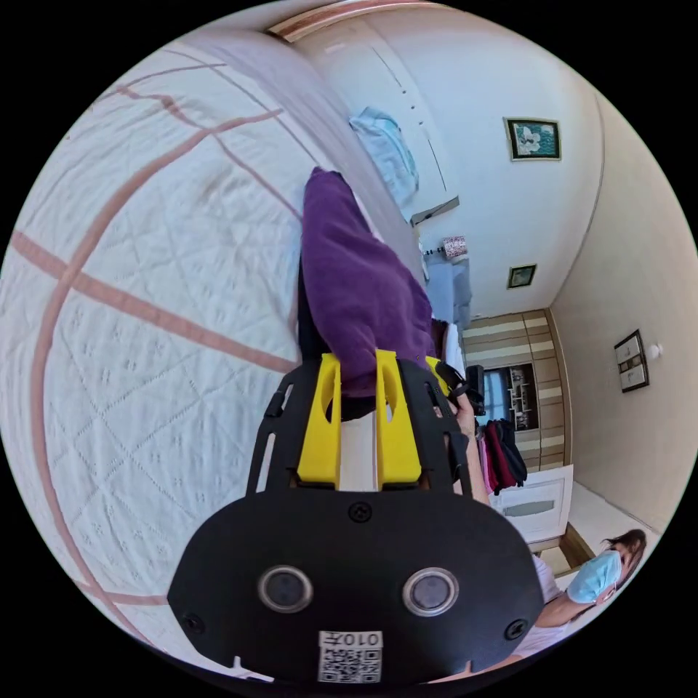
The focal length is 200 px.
From where this photo was taken, how far away is point (416, 215)? Roughly is fine.
1.9 metres, roughly.
From where this photo was taken, how far away is point (499, 265)? Roughly is fine.
2.6 metres, roughly.
From where this photo was taken, how far away is point (522, 295)? Roughly is fine.
3.3 metres, roughly.
From where this photo was taken, how far away is point (470, 223)? Roughly is fine.
2.0 metres, roughly.
From where this photo was taken, how far away is point (480, 295)? Roughly is fine.
3.5 metres, roughly.
Please give distance of point (499, 265) from point (480, 295). Roughly is fine.
About 0.9 metres, straight-line.
How far from point (470, 223) is point (233, 207)? Roughly is fine.
Close to 2.9 metres.
